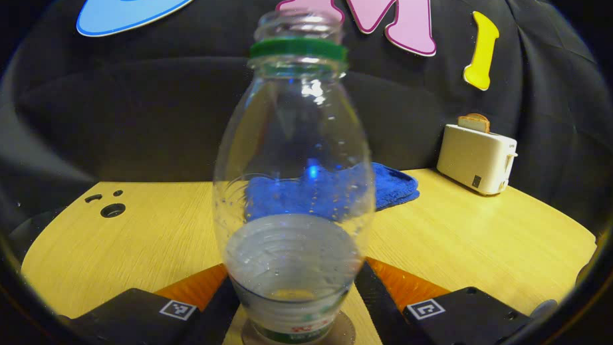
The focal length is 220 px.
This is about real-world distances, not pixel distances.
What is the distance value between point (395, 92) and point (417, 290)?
479 mm

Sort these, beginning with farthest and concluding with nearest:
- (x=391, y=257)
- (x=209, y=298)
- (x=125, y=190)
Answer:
(x=125, y=190) → (x=391, y=257) → (x=209, y=298)

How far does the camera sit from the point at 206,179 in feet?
1.287

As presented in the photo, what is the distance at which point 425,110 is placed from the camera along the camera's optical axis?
481 millimetres

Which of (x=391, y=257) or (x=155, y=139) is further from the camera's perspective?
(x=155, y=139)

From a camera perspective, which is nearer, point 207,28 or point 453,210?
point 207,28

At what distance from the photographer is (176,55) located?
0.274 m

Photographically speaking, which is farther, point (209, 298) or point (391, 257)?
point (391, 257)

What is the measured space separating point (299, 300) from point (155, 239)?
23.0 centimetres

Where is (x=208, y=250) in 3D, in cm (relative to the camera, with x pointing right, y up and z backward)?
(-11.5, -10.8, -21.9)

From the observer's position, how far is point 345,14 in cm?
30.2

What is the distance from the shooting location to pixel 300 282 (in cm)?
9.2

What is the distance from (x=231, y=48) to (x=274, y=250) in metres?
0.377

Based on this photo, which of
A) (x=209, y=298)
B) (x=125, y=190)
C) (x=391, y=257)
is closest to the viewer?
(x=209, y=298)

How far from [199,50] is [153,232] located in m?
0.349

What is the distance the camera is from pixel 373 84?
41.6cm

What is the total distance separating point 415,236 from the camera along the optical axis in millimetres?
274

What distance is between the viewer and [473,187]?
41.0cm

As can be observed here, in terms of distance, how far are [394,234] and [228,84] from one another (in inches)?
15.56

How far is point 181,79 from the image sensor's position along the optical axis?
11.95 inches

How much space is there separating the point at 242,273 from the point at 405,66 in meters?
0.534

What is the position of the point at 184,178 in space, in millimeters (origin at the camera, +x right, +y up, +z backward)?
(-243, -16, -376)

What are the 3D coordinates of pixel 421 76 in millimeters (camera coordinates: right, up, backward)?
(293, 270, -427)
